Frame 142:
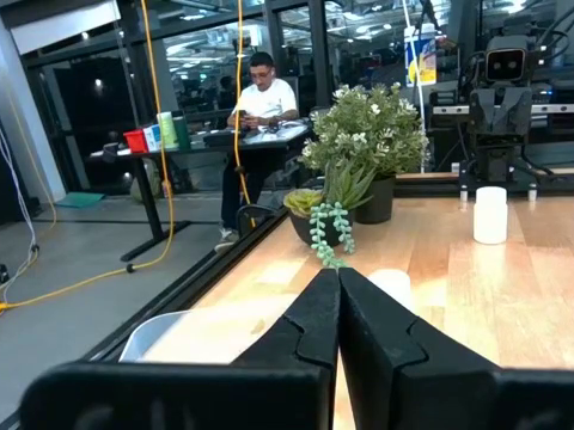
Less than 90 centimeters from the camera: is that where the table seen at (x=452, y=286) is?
Yes
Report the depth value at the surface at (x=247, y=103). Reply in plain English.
Maybe 286.8 centimeters.
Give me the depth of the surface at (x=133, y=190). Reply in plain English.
441.1 centimeters from the camera.
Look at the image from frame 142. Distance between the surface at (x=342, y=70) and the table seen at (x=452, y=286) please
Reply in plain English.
327.9 centimeters or so.
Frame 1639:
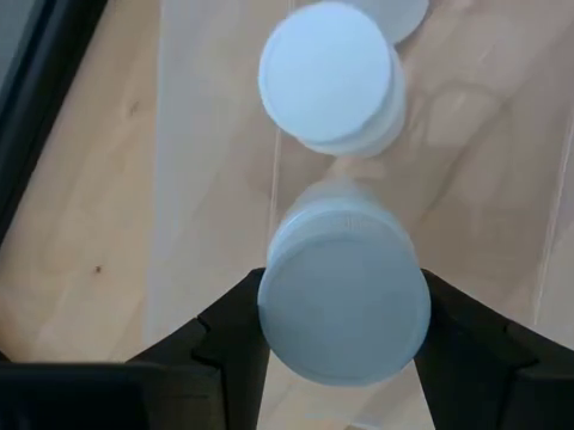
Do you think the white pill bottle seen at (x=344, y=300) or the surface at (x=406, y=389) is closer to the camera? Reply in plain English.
Going with the white pill bottle seen at (x=344, y=300).
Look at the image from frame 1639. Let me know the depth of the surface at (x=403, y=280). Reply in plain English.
I'd estimate 8.4 centimeters.
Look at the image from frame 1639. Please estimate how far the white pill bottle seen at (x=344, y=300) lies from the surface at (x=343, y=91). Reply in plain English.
Around 5.7 centimeters, point to point.
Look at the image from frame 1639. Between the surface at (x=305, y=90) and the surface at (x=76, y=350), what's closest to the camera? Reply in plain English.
Looks like the surface at (x=305, y=90).
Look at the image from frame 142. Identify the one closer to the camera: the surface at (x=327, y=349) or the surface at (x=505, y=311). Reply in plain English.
The surface at (x=327, y=349), it seems.
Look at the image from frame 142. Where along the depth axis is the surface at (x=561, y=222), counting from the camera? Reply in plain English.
Close to 54.9 centimeters.
